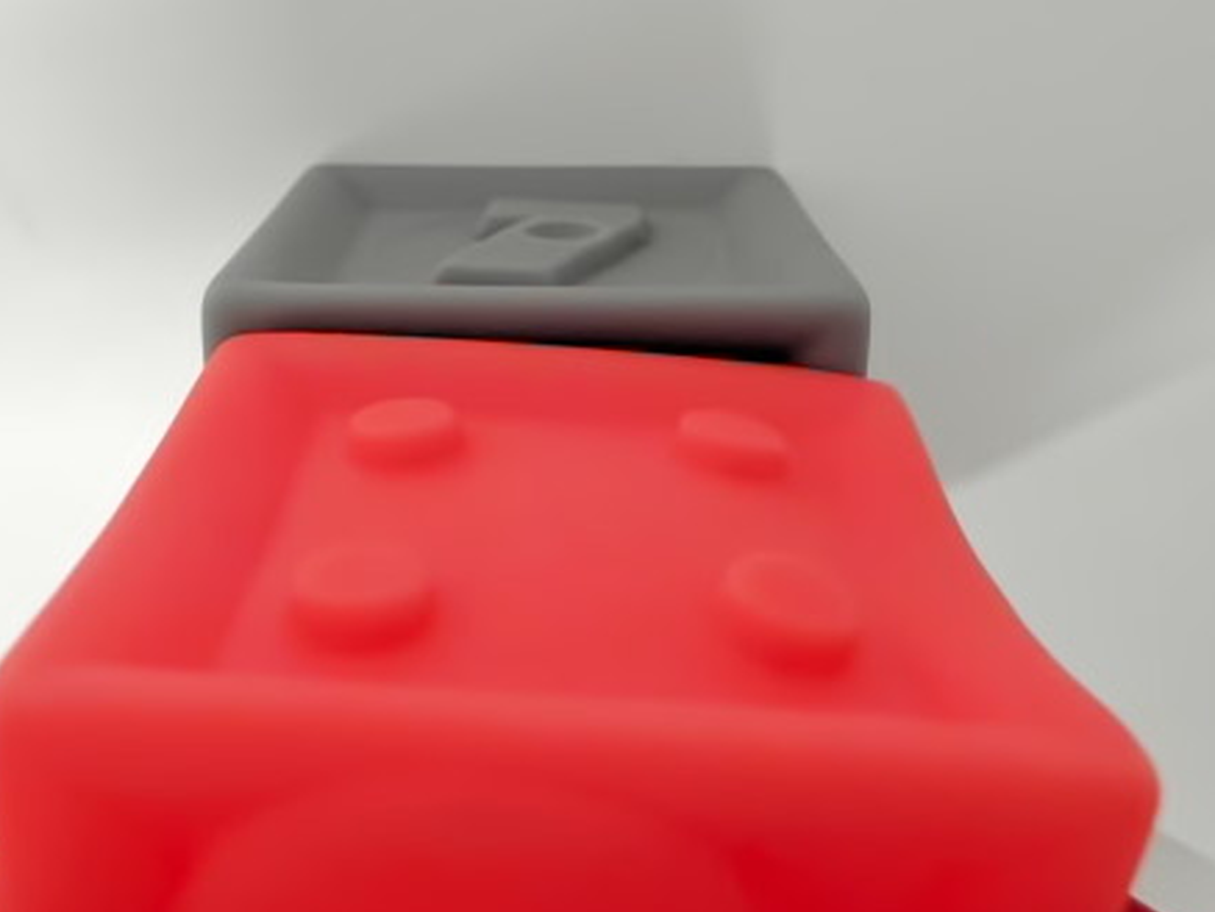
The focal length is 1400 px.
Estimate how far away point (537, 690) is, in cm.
6.8
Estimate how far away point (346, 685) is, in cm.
6.7
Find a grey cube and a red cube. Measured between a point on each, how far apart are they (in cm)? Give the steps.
Grey cube: pixel (613, 257), depth ≈ 13.4 cm
Red cube: pixel (471, 665), depth ≈ 7.0 cm
Gap in the image plane ≈ 2.5 cm
Depth gap = 13.4 − 7.0 = 6.4 cm
Distance = √(gap in the image plane² + depth gap²) = √(2.5² + 6.4²) = 6.9 cm
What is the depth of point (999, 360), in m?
0.17
